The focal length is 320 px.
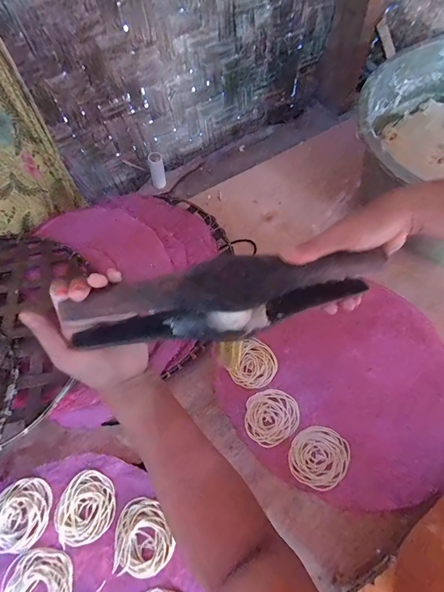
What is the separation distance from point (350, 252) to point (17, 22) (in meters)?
0.611

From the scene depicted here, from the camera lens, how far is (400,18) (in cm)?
84.7

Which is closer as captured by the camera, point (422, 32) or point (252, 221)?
point (252, 221)

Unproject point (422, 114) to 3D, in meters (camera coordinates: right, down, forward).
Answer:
(0.375, -0.339, 0.607)

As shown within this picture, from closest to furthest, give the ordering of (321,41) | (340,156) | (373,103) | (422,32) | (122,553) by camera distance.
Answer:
(122,553) < (373,103) < (340,156) < (321,41) < (422,32)

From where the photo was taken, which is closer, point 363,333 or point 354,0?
point 363,333

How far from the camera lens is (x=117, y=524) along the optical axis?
398mm

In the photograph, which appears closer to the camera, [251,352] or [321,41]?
[251,352]

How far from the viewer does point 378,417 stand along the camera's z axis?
1.465 feet

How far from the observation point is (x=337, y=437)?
1.420ft

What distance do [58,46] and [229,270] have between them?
54.5cm

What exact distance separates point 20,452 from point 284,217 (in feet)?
1.922

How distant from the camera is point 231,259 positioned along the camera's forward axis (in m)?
0.310

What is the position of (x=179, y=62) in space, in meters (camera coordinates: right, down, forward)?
(-0.088, -0.483, 0.672)

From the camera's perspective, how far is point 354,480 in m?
0.407

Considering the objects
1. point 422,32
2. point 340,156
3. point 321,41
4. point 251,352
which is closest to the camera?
point 251,352

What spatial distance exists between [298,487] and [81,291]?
14.06 inches

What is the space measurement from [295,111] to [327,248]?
752 mm

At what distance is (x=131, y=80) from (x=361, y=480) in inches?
31.06

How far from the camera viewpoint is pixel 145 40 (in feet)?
1.998

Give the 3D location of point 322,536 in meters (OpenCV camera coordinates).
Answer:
(0.121, 0.289, 0.390)

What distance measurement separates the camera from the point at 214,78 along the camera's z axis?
0.735m

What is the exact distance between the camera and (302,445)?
431 mm
